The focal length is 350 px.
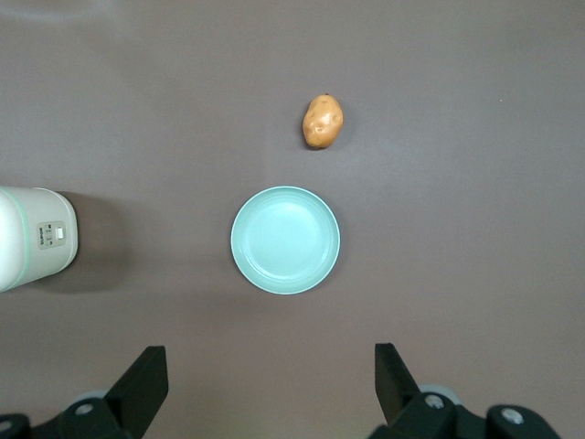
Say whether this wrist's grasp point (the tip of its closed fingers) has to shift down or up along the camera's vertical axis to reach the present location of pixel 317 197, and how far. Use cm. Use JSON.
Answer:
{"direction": "up", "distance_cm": 9.5}

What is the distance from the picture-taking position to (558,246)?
666 mm

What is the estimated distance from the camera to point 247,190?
658 mm

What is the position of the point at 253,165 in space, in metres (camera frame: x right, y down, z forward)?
(-0.080, -0.101, 0.655)

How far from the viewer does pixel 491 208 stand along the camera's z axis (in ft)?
2.169

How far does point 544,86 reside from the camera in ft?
2.121

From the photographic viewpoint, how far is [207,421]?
68.6 cm

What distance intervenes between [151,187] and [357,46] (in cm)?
46.3

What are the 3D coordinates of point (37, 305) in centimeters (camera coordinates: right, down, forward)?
(-50.0, 16.3, 67.1)

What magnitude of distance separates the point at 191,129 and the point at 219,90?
0.089 m

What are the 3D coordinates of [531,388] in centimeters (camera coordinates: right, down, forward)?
(46.0, 33.0, 68.4)

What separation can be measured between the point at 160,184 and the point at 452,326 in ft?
2.026

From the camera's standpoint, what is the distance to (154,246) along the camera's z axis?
2.181 feet

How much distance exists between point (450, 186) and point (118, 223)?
629 millimetres

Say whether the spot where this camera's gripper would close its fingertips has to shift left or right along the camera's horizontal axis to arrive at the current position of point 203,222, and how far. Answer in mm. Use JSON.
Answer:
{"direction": "left", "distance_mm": 165}

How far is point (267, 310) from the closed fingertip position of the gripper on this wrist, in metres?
0.533

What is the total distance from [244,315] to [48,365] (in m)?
0.395

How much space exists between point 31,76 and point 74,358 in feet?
1.764

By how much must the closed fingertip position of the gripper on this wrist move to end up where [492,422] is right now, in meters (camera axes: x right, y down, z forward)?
(0.060, -0.001, -0.065)

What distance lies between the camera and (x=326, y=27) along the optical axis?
64.0 centimetres

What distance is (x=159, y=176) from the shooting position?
0.657m

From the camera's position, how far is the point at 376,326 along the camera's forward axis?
675 mm
